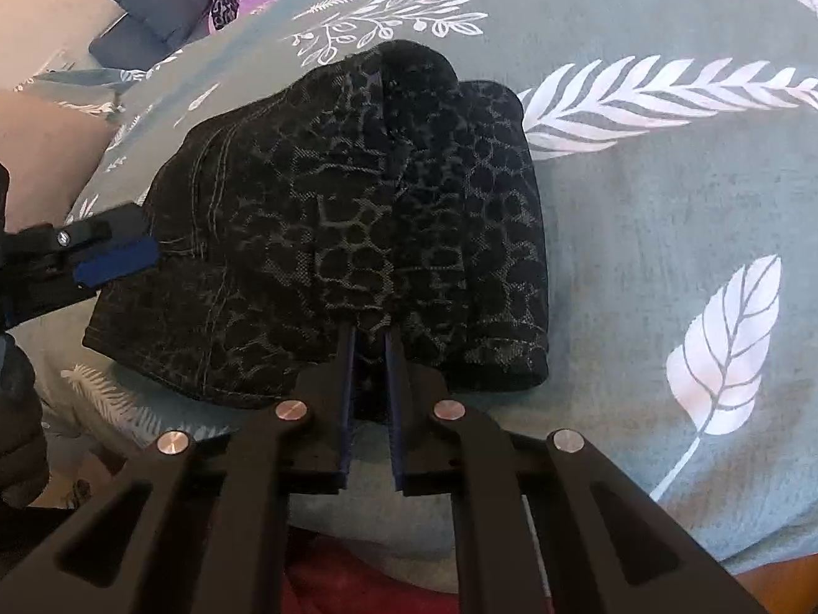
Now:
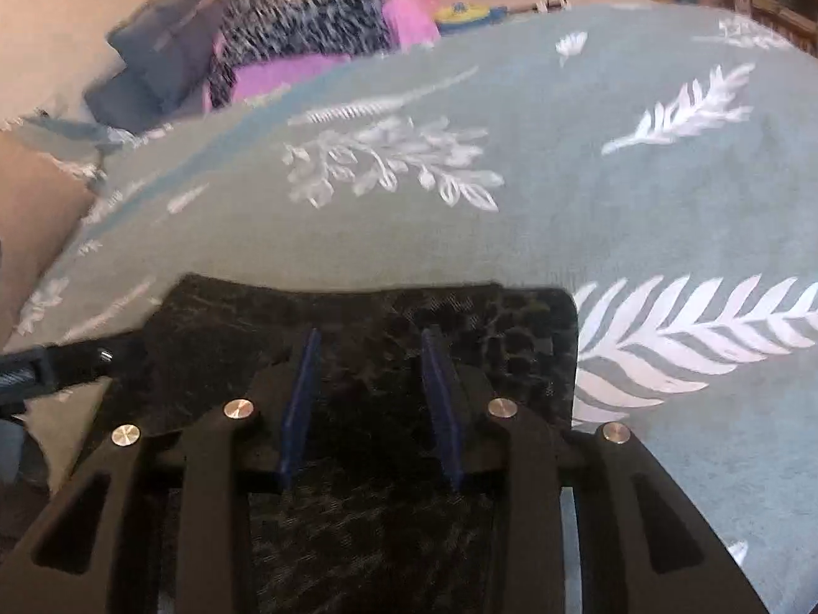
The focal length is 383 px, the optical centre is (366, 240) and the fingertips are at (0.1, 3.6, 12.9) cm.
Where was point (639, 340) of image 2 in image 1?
[619, 97]
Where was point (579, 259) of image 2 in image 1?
[556, 52]
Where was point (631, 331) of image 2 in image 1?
[610, 92]
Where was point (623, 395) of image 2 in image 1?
[608, 132]
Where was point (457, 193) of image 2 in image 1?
[446, 29]
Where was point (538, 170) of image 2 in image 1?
[518, 3]
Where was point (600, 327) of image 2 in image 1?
[581, 91]
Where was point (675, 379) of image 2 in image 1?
[656, 119]
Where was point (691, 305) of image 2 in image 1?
[664, 74]
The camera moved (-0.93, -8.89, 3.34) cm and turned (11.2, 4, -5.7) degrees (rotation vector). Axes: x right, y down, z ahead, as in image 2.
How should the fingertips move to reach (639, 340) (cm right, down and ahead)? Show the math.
In image 1: (619, 97)
Lens distortion: too large to triangulate
Depth by eye ≈ 16.8 cm
Right of the camera ≈ 15.3 cm
Down from the camera ≈ 5.6 cm
From the fingertips = (right, down, depth) - fingertips = (15.3, 5.6, 16.8) - (0.1, 3.6, 12.9) = (15.2, 2.0, 3.9) cm
Is that point where the fingertips would close? no
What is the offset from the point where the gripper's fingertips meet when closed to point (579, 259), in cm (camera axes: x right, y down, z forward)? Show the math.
In image 1: (556, 52)
Lens distortion: too large to triangulate
Depth by eye ≈ 22.9 cm
Right of the camera ≈ 14.3 cm
Down from the camera ≈ 1.3 cm
From the fingertips = (right, down, depth) - fingertips = (14.3, 1.3, 22.9) - (0.1, 3.6, 12.9) = (14.2, -2.3, 10.0) cm
Is that point where the fingertips would close? no
